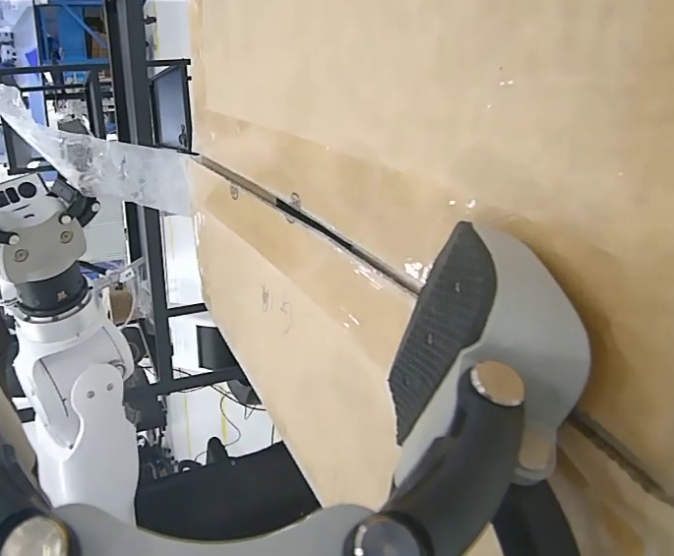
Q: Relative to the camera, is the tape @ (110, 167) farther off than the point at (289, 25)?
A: Yes.
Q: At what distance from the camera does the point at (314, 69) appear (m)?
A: 0.172 metres.
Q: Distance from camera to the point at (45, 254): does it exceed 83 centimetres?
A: No.
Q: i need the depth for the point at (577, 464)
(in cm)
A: 11.5 centimetres.
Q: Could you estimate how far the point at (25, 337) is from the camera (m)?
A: 0.371 metres.
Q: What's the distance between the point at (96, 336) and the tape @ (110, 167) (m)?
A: 0.154 metres.
